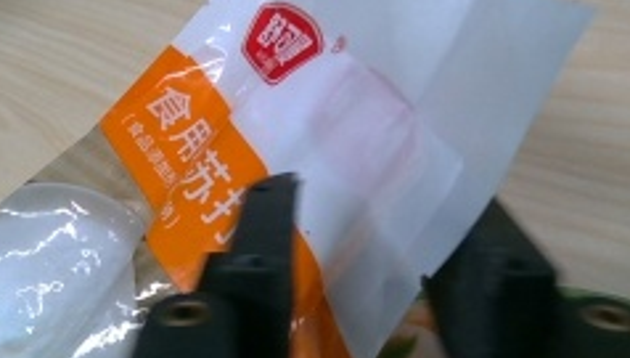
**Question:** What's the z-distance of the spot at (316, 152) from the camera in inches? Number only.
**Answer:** 5

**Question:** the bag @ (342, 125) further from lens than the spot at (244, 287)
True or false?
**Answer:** True.

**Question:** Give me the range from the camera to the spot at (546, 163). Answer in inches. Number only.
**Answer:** 7

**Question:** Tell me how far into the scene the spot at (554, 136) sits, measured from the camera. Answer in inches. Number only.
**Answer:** 7

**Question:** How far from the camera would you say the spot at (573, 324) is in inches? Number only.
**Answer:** 3

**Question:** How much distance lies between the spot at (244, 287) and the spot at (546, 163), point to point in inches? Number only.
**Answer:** 5

